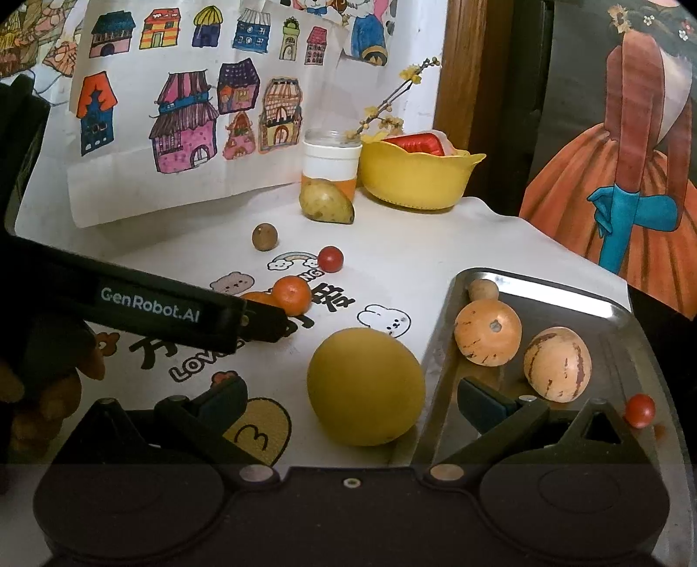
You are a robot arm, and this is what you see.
[request] What's the camera depth reading for the large yellow fruit @ 366,385?
[reply] 13.4 cm
[request] How much depth separates the small tan ball @ 482,288 from the yellowish pear-like fruit @ 327,201?
[reply] 11.3 cm
[request] Check the photo: how much farther is the point at 608,134 than the small brown round fruit @ 264,237?
[reply] 17.6 cm
[request] How far is the white-and-orange jar @ 332,163 from where the picture was taken?
[reply] 40.3 cm
[request] The metal tray @ 566,292 closer than 10 cm to the lens? Return a boolean.
[reply] false
[request] Estimate the distance between the camera and the yellow bowl @ 414,176.
[reply] 42.0 cm
[request] Estimate how far the white-and-orange jar @ 332,163 lies from the yellow bowl @ 414,176 in the physical scene.
[reply] 11.4 cm
[request] What's farther from the viewpoint: the point at 388,211 or the point at 133,256?
[reply] the point at 388,211
